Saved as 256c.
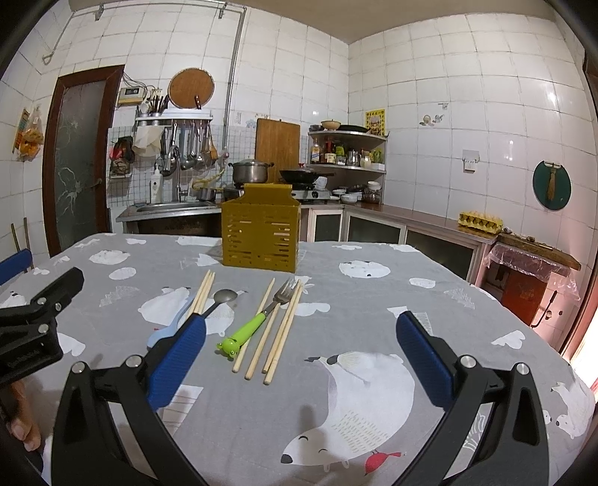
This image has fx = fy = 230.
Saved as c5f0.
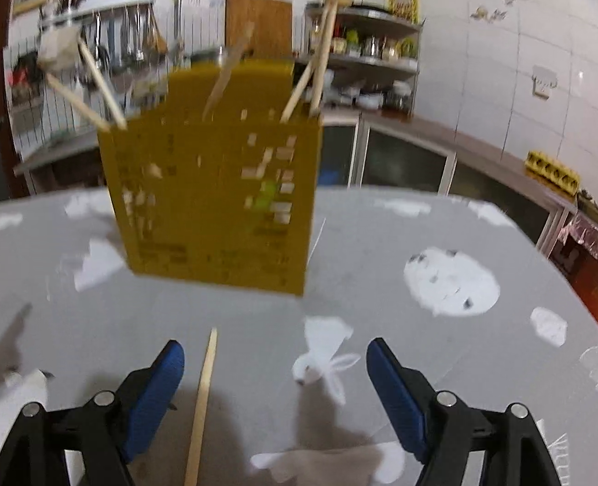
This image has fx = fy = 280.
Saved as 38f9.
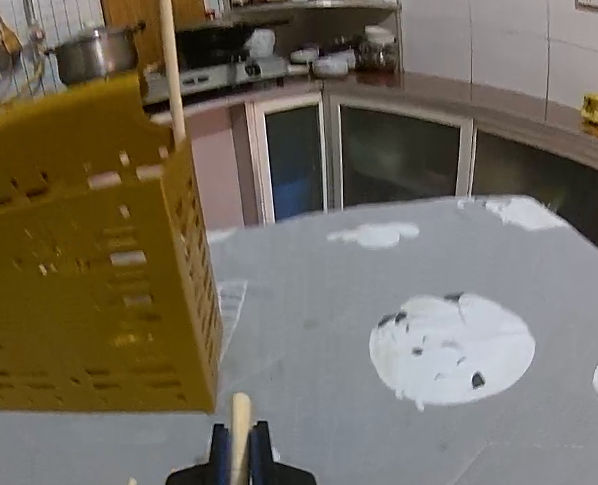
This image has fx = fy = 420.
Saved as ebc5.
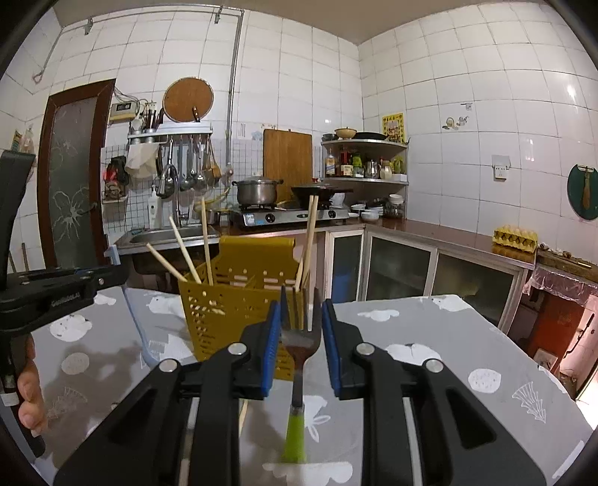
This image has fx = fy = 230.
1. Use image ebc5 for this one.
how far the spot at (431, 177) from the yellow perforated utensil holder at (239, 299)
182.7 centimeters
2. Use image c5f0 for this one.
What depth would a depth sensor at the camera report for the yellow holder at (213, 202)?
17.7 centimeters
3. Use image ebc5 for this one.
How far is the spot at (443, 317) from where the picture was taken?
36.9 centimeters
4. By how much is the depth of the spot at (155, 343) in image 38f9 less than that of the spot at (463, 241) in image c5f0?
11.9 centimeters
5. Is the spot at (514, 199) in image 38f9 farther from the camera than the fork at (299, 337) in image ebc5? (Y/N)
Y
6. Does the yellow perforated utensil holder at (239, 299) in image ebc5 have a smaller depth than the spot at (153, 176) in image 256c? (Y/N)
Y
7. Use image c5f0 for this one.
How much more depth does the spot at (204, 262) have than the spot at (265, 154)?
4.6 centimeters
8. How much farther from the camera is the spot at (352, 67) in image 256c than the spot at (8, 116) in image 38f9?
183.8 centimeters
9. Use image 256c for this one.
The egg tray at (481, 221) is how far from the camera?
112.1 centimeters
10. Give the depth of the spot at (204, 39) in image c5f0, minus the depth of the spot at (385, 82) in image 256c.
-58.7 centimeters
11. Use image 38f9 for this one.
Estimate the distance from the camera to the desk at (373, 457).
17.9 centimeters
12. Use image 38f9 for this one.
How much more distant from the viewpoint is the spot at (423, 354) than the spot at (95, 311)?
6.4 centimeters
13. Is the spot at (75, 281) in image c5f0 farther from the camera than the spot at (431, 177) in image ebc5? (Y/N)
N
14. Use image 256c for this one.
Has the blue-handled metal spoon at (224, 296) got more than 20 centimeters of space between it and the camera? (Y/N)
Y
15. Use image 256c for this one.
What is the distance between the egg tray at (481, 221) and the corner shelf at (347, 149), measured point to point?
143.4 centimeters
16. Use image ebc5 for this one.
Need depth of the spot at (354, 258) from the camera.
154.3 centimeters
